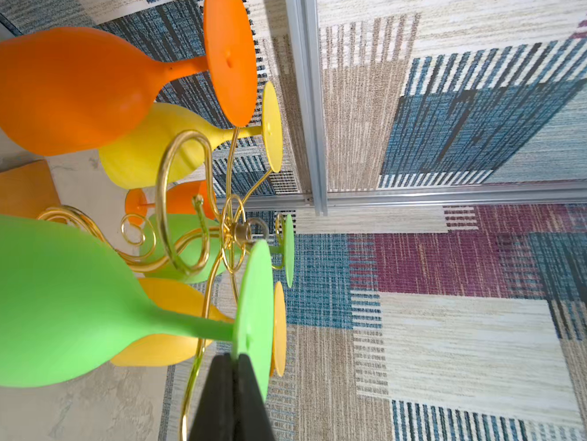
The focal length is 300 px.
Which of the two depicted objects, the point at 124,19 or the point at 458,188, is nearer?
the point at 124,19

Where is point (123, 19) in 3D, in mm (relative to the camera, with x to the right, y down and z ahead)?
(-221, -247, 338)

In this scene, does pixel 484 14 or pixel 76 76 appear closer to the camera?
pixel 76 76

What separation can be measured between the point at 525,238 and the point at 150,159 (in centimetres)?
80.0

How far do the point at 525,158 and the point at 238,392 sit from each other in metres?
0.742

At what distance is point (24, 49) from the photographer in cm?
15.2

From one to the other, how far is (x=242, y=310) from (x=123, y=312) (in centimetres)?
6.2

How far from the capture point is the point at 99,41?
0.161 meters

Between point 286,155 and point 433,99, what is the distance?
27.7 cm

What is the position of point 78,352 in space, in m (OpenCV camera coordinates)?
(-0.095, 0.055, 0.117)

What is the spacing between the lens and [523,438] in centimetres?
65.6

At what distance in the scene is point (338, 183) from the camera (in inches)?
30.05

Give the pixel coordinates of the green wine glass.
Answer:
(7, 303)

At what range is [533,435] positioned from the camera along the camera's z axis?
2.152ft

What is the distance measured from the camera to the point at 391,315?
0.739 meters

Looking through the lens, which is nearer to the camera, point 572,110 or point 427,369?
point 572,110

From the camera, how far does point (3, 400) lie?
0.311 m

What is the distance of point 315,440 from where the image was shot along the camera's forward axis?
681mm
